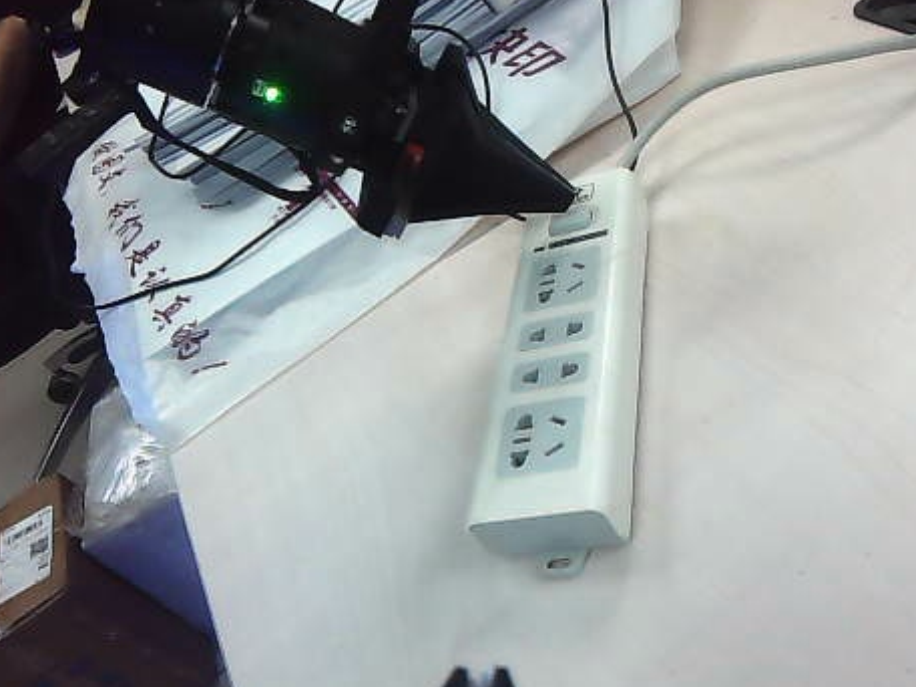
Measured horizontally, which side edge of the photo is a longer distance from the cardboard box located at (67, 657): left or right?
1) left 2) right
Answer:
2
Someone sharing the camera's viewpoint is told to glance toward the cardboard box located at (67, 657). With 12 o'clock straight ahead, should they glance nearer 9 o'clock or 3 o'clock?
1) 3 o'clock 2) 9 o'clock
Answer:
2
